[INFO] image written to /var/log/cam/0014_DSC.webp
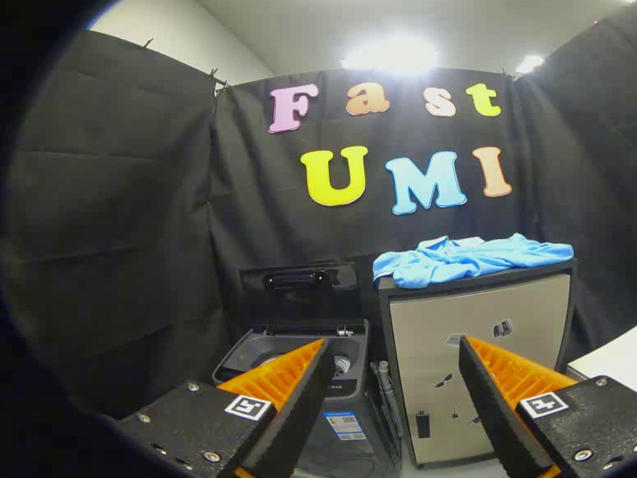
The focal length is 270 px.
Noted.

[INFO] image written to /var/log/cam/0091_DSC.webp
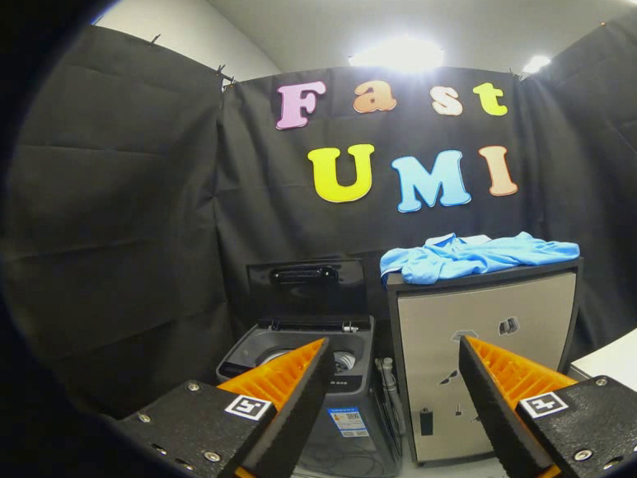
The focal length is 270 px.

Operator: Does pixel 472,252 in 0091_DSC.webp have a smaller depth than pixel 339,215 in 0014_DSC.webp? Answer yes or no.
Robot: Yes
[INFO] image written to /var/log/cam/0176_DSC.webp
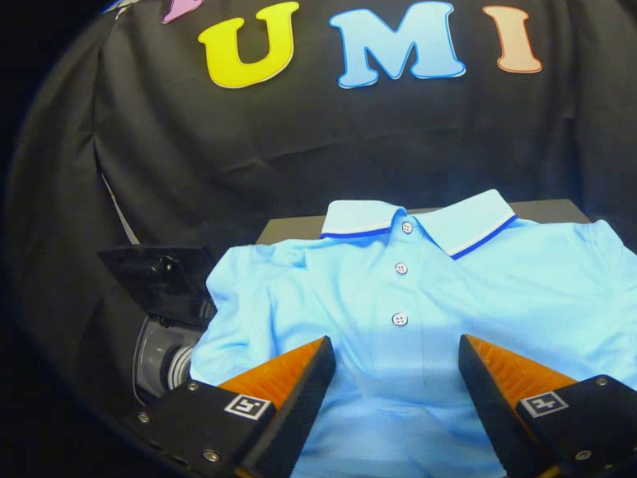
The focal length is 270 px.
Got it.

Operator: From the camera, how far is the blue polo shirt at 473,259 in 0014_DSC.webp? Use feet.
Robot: 1.4 ft
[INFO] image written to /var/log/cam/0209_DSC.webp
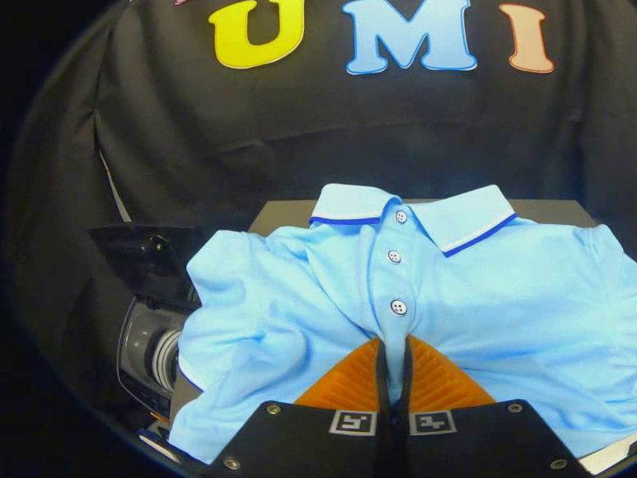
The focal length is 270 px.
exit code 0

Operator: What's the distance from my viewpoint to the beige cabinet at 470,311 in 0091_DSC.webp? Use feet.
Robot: 1.4 ft
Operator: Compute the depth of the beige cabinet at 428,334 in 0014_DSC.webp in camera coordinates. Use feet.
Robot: 1.5 ft
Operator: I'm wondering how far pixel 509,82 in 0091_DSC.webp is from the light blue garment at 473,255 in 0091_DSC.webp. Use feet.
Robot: 5.0 ft
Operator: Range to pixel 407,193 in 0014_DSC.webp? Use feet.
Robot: 4.0 ft
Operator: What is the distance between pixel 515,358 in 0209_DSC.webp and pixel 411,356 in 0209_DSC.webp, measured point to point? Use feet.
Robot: 0.2 ft
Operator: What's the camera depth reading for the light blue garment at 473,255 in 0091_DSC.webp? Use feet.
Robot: 1.5 ft
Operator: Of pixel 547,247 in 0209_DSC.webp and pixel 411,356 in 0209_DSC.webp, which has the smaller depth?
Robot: Pixel 411,356 in 0209_DSC.webp
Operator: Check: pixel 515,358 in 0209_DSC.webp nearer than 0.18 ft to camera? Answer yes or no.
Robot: No
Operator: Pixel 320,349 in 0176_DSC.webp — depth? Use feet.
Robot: 0.5 ft
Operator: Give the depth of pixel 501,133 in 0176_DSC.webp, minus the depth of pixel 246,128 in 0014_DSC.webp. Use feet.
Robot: -2.1 ft
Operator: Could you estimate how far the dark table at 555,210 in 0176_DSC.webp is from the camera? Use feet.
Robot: 0.7 ft
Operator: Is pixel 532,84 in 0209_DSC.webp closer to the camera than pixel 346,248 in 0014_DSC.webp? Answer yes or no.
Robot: Yes
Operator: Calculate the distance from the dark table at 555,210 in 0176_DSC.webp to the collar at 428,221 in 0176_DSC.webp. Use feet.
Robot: 0.5 ft
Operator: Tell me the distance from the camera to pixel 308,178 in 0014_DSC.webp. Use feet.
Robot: 4.3 ft
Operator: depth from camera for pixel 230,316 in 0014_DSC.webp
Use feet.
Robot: 4.0 ft
